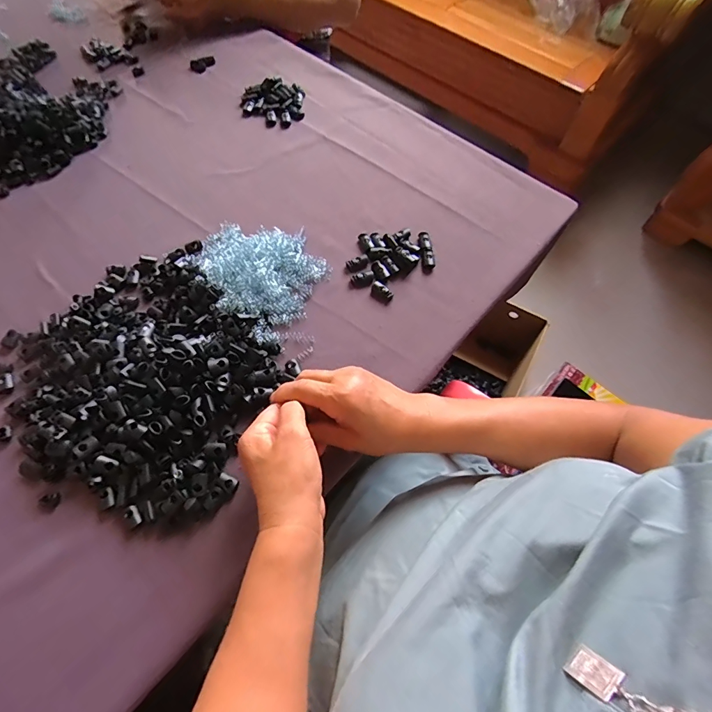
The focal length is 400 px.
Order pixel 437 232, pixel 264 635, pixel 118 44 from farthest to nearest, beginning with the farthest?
pixel 118 44
pixel 437 232
pixel 264 635

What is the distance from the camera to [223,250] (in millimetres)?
487

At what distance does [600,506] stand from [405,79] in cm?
171.2

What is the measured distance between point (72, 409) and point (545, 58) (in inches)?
58.70

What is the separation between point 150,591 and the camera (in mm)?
345

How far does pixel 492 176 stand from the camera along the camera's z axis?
59.7cm

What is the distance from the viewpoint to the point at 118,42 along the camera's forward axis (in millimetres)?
727

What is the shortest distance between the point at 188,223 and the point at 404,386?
36.3 cm

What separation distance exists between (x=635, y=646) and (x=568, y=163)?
57.67 inches

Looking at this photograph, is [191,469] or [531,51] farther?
[531,51]

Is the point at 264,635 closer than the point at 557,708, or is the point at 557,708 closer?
the point at 557,708

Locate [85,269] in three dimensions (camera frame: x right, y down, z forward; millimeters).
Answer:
(-338, -107, 497)

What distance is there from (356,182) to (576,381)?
2.167ft

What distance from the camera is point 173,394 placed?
383mm

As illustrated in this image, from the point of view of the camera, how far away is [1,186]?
0.551 m

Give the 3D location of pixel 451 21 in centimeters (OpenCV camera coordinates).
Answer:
(30.8, -107.3, 127.9)

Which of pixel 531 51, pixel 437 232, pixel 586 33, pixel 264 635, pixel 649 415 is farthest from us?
pixel 586 33

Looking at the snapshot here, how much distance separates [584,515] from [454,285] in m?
0.316

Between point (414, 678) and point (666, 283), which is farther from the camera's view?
point (666, 283)

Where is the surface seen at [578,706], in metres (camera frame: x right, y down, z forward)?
(0.099, 0.156, 0.177)

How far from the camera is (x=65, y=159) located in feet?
1.900

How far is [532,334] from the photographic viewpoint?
93.5 centimetres

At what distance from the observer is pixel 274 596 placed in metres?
0.258
